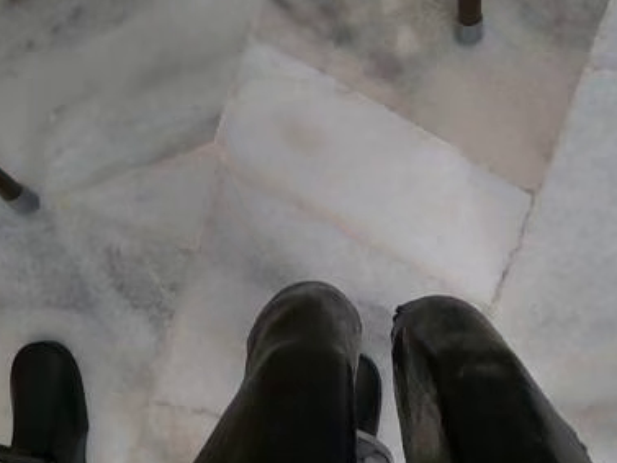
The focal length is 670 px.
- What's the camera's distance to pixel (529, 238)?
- about 62.2 centimeters
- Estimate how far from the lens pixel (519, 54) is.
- about 63.8 centimeters
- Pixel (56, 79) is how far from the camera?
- about 68.4 centimeters
